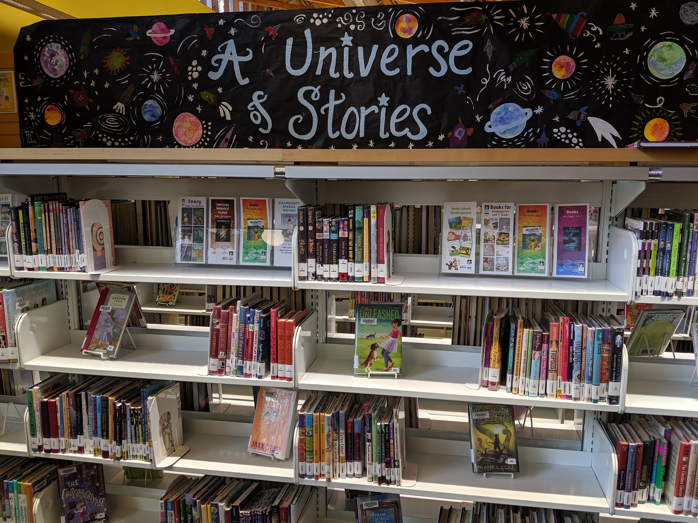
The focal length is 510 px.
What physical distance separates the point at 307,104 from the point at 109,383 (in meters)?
1.75

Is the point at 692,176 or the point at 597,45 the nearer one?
the point at 692,176

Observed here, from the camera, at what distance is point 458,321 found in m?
2.45

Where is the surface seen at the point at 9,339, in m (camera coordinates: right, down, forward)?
(-1.69, 0.39, 2.52)

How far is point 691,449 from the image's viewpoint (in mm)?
1982

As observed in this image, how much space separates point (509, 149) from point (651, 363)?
4.07 feet

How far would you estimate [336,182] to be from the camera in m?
2.47

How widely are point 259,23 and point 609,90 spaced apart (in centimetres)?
164

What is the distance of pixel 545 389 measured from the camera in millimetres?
2078

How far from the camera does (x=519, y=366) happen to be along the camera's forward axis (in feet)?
6.89

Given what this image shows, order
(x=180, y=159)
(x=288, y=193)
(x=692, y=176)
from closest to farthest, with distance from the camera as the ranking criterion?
(x=692, y=176) → (x=180, y=159) → (x=288, y=193)

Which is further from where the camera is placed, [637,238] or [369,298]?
[369,298]

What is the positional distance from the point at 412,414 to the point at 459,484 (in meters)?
0.42

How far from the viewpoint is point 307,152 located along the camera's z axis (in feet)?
6.68

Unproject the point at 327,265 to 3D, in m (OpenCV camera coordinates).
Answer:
(-0.09, 0.02, 2.20)

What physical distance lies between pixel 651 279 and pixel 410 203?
41.3 inches

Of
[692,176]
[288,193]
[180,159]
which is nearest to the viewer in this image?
[692,176]

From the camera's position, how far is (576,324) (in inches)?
80.0

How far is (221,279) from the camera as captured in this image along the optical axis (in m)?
2.25

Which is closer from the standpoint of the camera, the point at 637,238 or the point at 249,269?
the point at 637,238

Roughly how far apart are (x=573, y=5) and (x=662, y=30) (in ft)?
1.25

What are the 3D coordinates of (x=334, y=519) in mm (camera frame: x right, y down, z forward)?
(-74, 1374, 2688)

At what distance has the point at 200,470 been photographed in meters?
2.38
